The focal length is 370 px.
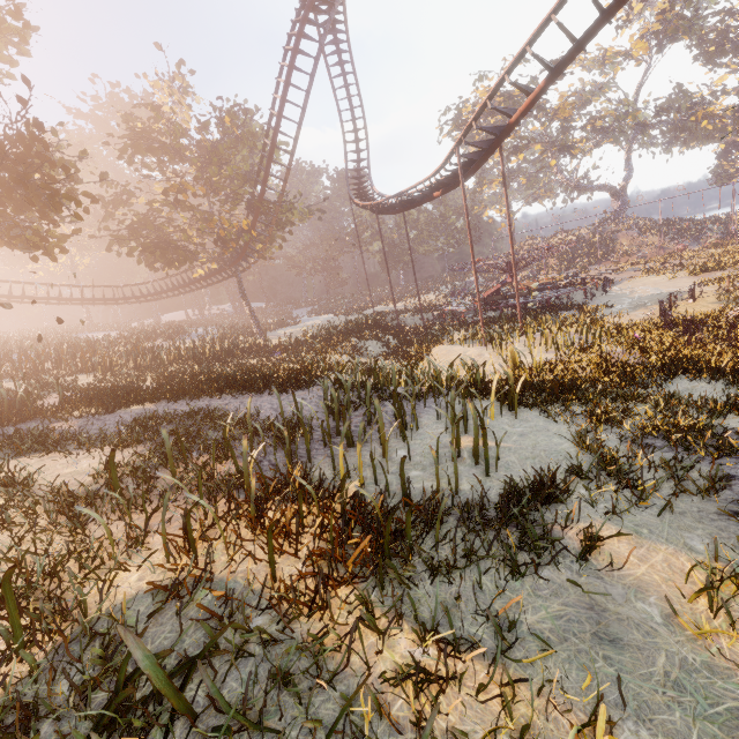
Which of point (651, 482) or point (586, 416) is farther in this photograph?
point (586, 416)

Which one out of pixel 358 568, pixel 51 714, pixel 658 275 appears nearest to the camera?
pixel 51 714

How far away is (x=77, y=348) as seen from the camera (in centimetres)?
2752

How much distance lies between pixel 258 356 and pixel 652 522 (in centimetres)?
2339

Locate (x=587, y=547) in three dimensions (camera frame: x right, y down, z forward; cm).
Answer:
(217, 178, 368)

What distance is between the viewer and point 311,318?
52.4m

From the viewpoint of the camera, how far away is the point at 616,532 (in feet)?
13.5

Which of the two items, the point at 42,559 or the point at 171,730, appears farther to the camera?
the point at 42,559

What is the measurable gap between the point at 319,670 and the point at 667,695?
2433 mm

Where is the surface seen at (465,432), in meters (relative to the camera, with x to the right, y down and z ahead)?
(1.87, 1.22, 7.18)

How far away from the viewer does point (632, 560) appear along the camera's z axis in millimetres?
3721

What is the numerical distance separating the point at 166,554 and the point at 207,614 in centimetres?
112

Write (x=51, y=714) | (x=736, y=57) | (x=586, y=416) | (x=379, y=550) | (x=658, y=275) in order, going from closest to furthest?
(x=51, y=714), (x=379, y=550), (x=586, y=416), (x=658, y=275), (x=736, y=57)

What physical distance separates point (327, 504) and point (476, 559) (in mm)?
2043

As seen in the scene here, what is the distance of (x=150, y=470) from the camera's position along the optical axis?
674 cm

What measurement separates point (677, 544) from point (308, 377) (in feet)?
34.7

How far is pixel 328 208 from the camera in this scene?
79.2 metres

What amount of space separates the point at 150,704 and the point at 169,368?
18.7 metres

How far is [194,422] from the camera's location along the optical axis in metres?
9.10

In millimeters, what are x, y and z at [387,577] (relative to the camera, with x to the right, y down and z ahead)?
(179, 2087, 3699)

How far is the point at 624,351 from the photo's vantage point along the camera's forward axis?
40.0 ft

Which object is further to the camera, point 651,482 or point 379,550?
point 651,482

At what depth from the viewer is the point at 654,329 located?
1589cm
